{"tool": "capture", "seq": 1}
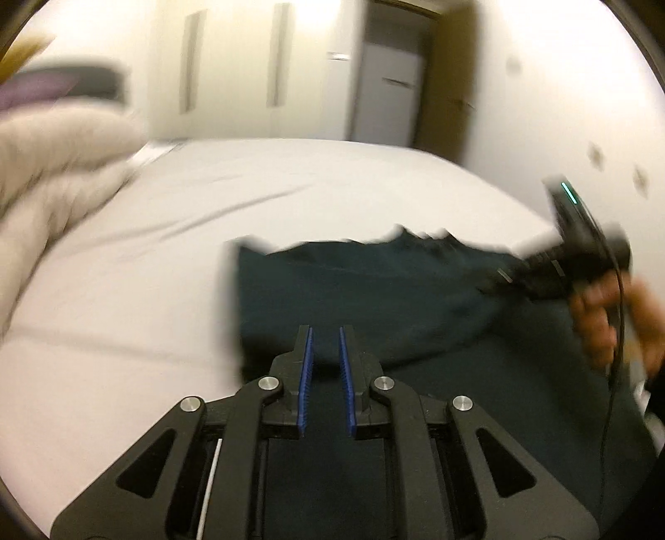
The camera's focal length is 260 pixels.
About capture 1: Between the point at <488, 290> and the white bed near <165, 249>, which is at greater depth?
white bed near <165, 249>
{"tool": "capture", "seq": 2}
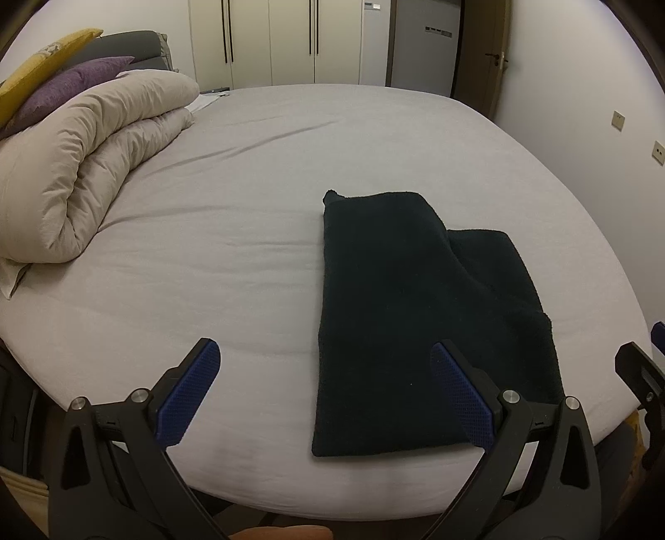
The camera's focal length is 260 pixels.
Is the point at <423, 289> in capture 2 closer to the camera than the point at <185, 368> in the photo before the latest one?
no
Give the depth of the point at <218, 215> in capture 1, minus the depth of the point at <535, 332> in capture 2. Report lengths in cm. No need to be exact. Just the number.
20
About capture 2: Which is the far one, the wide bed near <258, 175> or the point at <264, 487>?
wide bed near <258, 175>
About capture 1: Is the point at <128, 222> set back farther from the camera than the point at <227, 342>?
yes
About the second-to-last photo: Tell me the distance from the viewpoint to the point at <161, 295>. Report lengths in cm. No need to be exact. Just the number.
25
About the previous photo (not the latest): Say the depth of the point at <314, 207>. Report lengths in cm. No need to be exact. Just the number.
48
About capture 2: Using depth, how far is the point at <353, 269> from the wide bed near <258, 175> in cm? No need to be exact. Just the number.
30
